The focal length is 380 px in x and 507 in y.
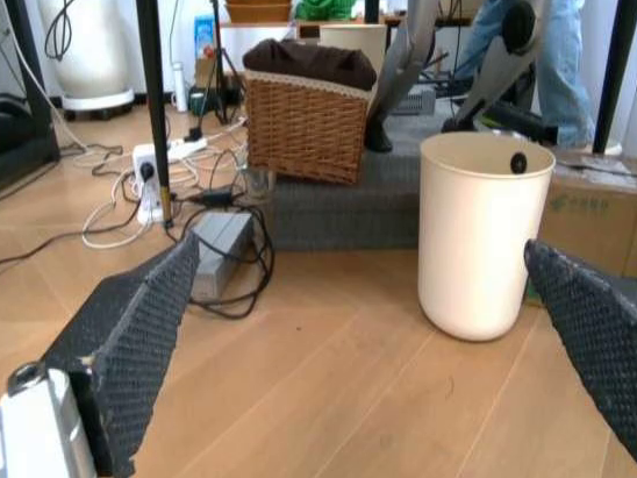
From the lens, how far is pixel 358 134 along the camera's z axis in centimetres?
94.0

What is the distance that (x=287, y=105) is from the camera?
0.925m

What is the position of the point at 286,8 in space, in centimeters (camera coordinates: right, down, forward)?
(-18.6, -101.2, 219.5)

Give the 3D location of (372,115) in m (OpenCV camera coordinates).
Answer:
(0.175, -0.299, 1.212)

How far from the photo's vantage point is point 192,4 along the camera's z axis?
2.448 m

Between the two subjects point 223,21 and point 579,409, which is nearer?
point 579,409

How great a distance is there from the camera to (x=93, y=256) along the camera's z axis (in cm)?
98.7

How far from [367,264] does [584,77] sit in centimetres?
137.4

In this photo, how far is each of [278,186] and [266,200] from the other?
275 mm

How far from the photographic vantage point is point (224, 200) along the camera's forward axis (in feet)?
4.043

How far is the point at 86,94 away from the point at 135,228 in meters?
1.456

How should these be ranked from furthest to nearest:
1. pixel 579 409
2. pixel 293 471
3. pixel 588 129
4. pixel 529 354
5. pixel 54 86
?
pixel 54 86, pixel 588 129, pixel 529 354, pixel 579 409, pixel 293 471

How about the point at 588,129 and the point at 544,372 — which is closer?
the point at 544,372

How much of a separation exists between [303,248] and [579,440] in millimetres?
643

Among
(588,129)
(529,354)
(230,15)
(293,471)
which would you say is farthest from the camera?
(230,15)

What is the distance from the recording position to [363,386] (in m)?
0.631

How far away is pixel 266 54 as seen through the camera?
46.02 inches

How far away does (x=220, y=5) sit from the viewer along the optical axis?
2.438 m

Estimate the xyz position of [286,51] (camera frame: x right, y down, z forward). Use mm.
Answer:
(-106, -470, 1254)

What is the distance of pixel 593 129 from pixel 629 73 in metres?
0.256

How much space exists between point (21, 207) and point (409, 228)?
1.255 m

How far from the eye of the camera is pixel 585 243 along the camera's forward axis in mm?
705
